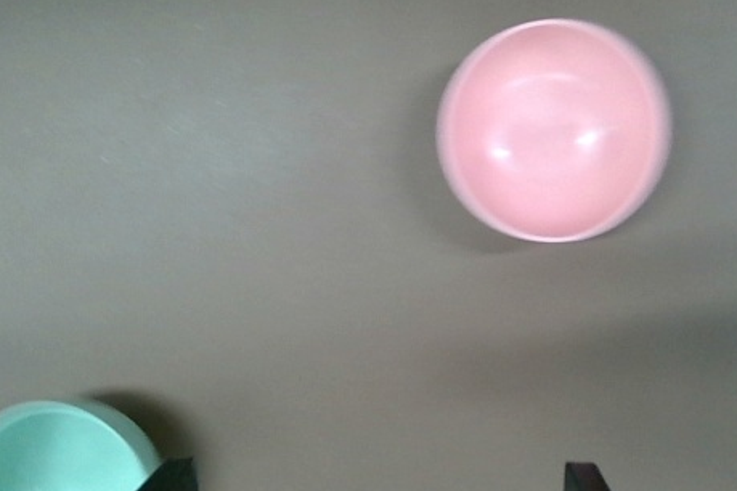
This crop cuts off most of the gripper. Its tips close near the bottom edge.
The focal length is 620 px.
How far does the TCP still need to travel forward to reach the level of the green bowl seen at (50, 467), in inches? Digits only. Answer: 11.4
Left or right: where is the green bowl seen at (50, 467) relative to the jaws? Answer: left
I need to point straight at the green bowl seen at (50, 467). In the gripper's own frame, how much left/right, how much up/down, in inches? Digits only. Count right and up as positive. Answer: [-10.7, -5.5]
